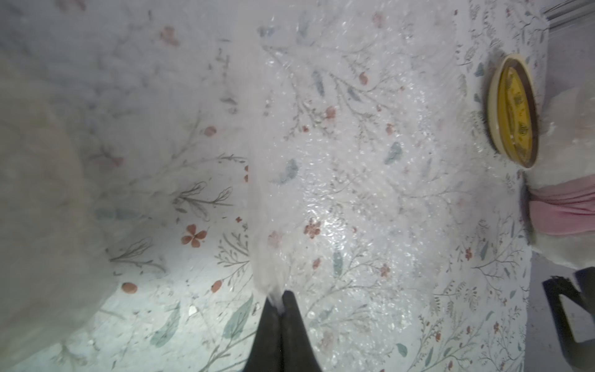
Query: Less than 2 inches between the lens and point (117, 230)? (yes/no)
Result: no
Query: What's the range from the camera to point (39, 215), in inches?
Result: 3.9 inches
Query: Would you say point (455, 145) or point (179, 262) is farther from the camera?
Result: point (455, 145)
Query: I want to know how far point (363, 344) is from point (179, 262). Report lengths in inches.
Result: 7.2 inches
Query: Is point (42, 22) further back in the scene than point (433, 268)? (yes/no)
Result: no
Query: Checking: how far is point (363, 344) from my camera right now, in inches?
Result: 7.7 inches
Query: Measure point (433, 268) to point (117, 230), straight line. Report lengths in inches.
Result: 11.9 inches
